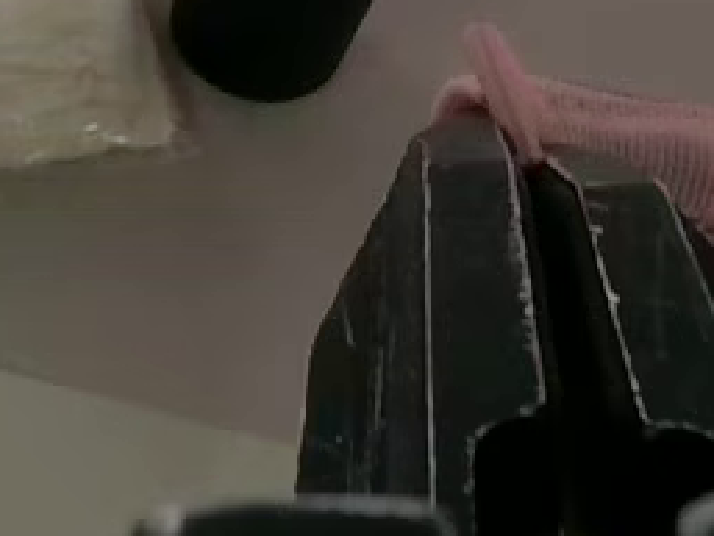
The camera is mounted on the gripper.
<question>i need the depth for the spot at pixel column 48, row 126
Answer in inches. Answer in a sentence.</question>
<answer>From the viewpoint of this photo, the spot at pixel column 48, row 126 is 13.6 inches away.</answer>
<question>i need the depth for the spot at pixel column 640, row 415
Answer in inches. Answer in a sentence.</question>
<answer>From the viewpoint of this photo, the spot at pixel column 640, row 415 is 2.5 inches away.</answer>
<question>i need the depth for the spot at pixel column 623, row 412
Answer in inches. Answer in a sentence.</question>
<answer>From the viewpoint of this photo, the spot at pixel column 623, row 412 is 2.5 inches away.</answer>
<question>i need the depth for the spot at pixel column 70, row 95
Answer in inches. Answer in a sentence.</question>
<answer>From the viewpoint of this photo, the spot at pixel column 70, row 95 is 13.8 inches away.</answer>
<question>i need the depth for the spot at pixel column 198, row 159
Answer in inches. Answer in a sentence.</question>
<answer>From the viewpoint of this photo, the spot at pixel column 198, row 159 is 14.2 inches away.</answer>
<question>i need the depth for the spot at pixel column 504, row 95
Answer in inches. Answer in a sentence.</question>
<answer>From the viewpoint of this photo, the spot at pixel column 504, row 95 is 3.8 inches away.</answer>
